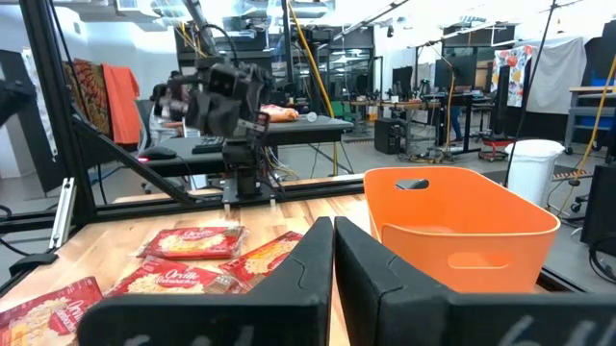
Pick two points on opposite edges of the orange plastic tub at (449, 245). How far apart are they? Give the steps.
Real size: about 28.2 cm
Opposite edges: (365, 175), (539, 272)
Size in pixels = sqrt((539 - 365)^2 + (272 - 175)^2) = 199 px
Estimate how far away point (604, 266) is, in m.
1.923
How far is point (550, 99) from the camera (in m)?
3.920
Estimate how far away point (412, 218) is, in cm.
56.7
